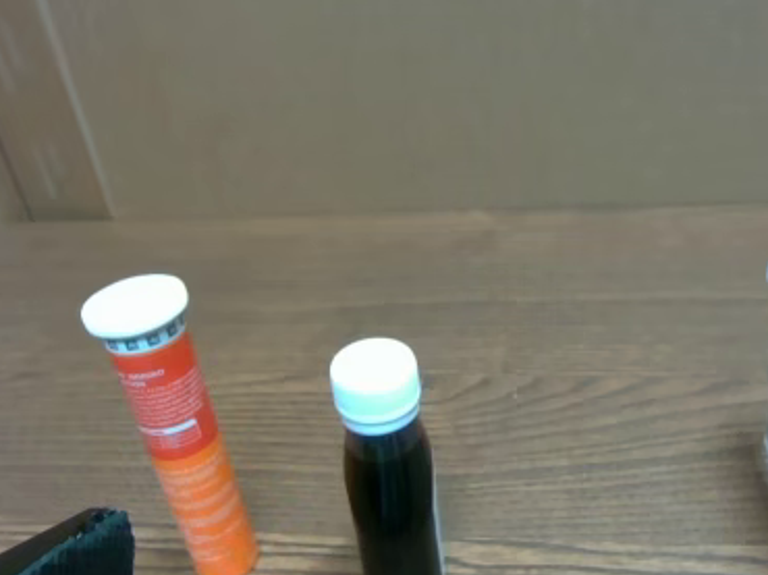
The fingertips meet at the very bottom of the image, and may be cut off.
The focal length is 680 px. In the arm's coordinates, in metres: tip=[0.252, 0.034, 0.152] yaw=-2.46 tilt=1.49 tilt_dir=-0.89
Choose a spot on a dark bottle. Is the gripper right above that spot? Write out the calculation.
Dark bottle: at (389, 478)
Going straight down, the gripper lands: below the image
Error right in the image ≈ -0.026 m
Error up in the image ≈ 0.102 m
Image right, in the arm's axes = (cos(yaw), sin(yaw)) = (cos(-2.46), sin(-2.46)) = (-0.777, -0.630)
Image up, in the arm's axes = (-sin(yaw), cos(yaw)) = (0.630, -0.777)
Move = error right × image right + error up × image up = -0.026 × (-0.777, -0.630) + 0.102 × (0.630, -0.777) = (0.084, -0.063) m
New position = tip + move = (0.252, 0.034) + (0.084, -0.063) = (0.336, -0.029) m
Length of the move = √(0.084² + (-0.063)²) = 0.105 m
Lined up (within 0.02 m)? 0.105 ≥ 0.02, so no
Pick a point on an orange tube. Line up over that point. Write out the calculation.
Orange tube: at (171, 428)
Going straight down, the gripper lands: below the image
Error right in the image ≈ -0.106 m
Error up in the image ≈ 0.121 m
Image right, in the arm's axes = (cos(yaw), sin(yaw)) = (cos(-2.46), sin(-2.46)) = (-0.777, -0.630)
Image up, in the arm's axes = (-sin(yaw), cos(yaw)) = (0.630, -0.777)
Move = error right × image right + error up × image up = -0.106 × (-0.777, -0.630) + 0.121 × (0.630, -0.777) = (0.159, -0.027) m
New position = tip + move = (0.252, 0.034) + (0.159, -0.027) = (0.411, 0.007) m
Length of the move = √(0.159² + (-0.027)²) = 0.161 m
Lined up before moving (within 0.02 m)? 0.161 ≥ 0.02, so no
